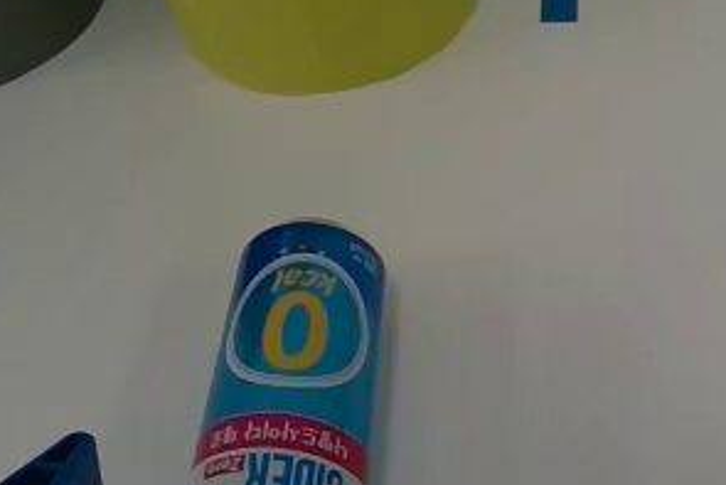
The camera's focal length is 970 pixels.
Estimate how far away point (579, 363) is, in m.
0.34
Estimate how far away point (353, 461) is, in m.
0.28
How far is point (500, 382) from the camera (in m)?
0.34
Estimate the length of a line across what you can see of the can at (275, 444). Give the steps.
Physical size ≈ 5.0 cm
Opposite edges: (204, 429), (370, 464)
Size in the image = sqrt((370 - 204)^2 + (464 - 429)^2) = 170 px
